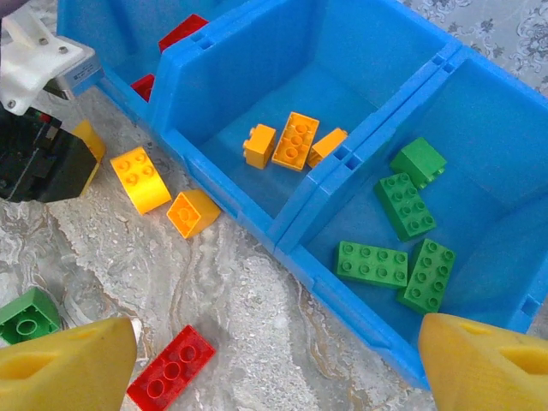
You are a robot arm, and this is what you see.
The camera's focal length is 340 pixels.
Physically, the green lego at [412, 220] is about 0.06m in length.
The real-world width of the green lego at [412, 220] is close to 0.04m.
For the small green brick at [419, 160], the width is 0.04m.
The distance of the green lego at [412, 220] from the small green brick at [419, 160] is about 0.06m.
The green lego at [412, 220] has a depth from the camera of 0.32m.
Comparing the small green brick at [419, 160] with the red lego at [187, 354], the object at greater depth is the small green brick.
